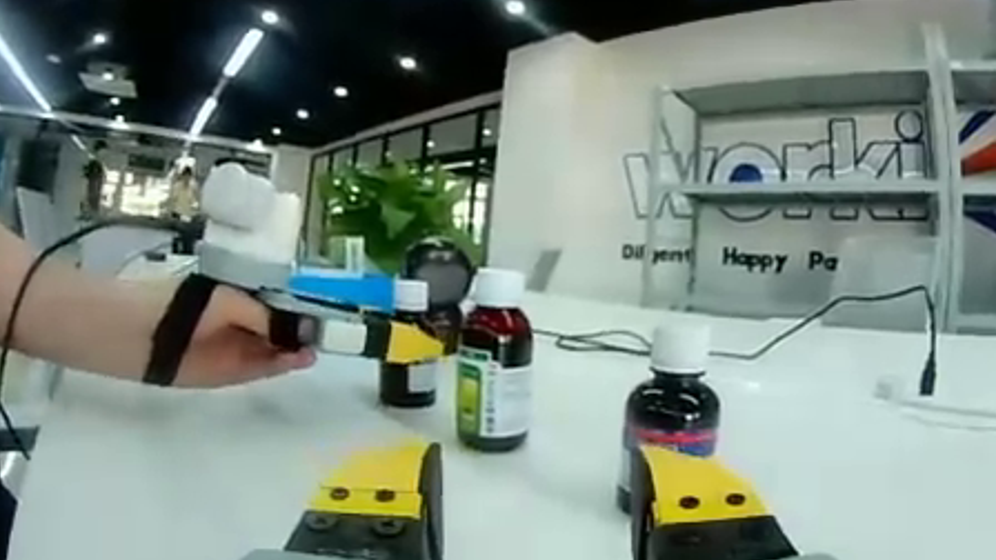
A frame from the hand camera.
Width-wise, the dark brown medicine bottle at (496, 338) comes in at 45 millimetres.
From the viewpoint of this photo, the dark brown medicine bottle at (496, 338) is 276 millimetres away.
